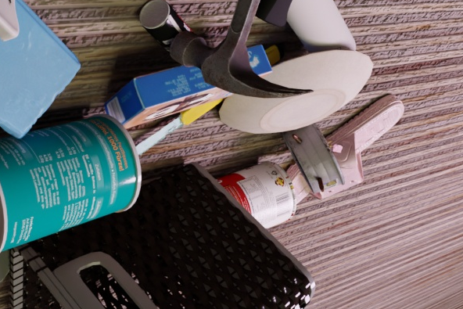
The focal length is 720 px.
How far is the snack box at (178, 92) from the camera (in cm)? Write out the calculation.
Edges: (104, 113), (269, 57)
Physical size ≈ 17.5 cm
Size in the image = √((269 − 104)² + (113 − 57)²) = 174 px
Depth = focal length × physical size / size in the image = 720 × 17.5 / 174 = 72.4 cm
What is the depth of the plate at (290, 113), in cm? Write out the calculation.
Edges: (220, 118), (372, 67)
Physical size ≈ 18.9 cm
Size in the image = √((372 − 220)² + (118 − 67)²) = 160 px
Depth = focal length × physical size / size in the image = 720 × 18.9 / 160 = 85.0 cm
